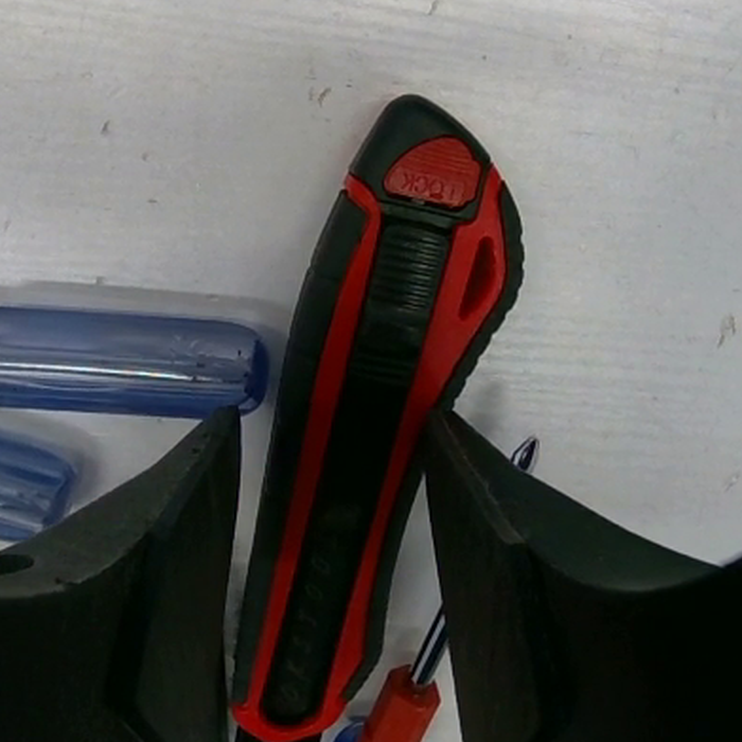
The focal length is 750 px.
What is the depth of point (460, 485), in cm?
10.8
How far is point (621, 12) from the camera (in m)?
0.144
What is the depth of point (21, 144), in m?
0.148
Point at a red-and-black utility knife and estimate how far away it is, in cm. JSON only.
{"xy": [413, 279], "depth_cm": 13.7}
